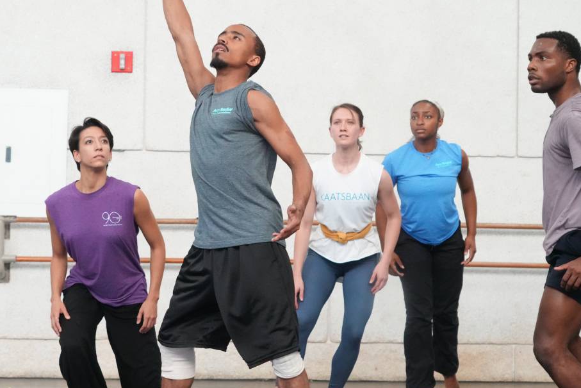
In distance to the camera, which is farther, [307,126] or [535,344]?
[307,126]

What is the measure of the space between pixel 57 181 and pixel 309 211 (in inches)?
101

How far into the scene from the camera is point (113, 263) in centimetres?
483

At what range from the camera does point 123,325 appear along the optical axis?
4.88 m

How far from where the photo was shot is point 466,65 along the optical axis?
7.86 m

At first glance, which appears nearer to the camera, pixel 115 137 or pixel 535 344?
pixel 535 344

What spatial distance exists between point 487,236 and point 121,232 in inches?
151

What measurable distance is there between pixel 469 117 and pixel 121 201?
3.78m

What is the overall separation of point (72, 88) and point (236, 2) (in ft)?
4.49

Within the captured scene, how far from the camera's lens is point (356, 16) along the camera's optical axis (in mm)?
7784

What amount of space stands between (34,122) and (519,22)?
12.2ft

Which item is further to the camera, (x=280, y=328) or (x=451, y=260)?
(x=451, y=260)

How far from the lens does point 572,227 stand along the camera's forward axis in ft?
13.8

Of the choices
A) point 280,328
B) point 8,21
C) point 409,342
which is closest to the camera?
point 280,328

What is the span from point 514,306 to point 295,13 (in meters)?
2.75

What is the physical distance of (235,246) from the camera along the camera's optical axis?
3.77 m

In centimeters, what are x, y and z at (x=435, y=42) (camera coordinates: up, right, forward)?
(114, 109, 784)

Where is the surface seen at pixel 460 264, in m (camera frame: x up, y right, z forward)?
(-0.43, 1.04, 6.38)

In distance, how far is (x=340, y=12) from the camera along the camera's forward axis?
7.77 metres

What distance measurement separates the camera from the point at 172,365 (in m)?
3.91

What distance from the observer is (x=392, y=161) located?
253 inches

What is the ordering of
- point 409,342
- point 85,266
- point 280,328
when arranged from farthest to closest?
1. point 409,342
2. point 85,266
3. point 280,328

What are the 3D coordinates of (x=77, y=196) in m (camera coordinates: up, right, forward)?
(-0.01, -1.01, 4.84)
